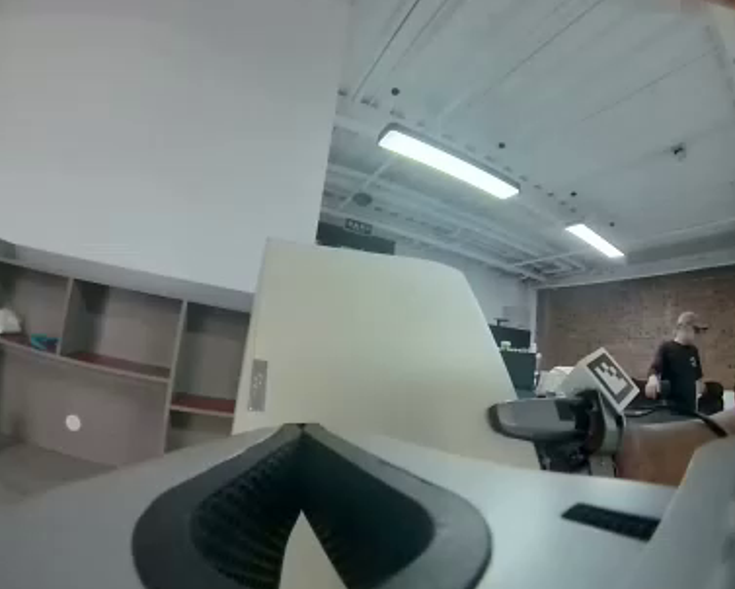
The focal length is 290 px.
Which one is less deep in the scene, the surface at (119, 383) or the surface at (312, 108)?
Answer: The surface at (119, 383)
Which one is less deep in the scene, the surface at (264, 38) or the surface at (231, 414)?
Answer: The surface at (231, 414)
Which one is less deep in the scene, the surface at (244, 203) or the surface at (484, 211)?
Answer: The surface at (244, 203)
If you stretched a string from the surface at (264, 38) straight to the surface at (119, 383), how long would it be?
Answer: 139.7 centimetres
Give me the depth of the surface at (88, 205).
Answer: 60.7 centimetres
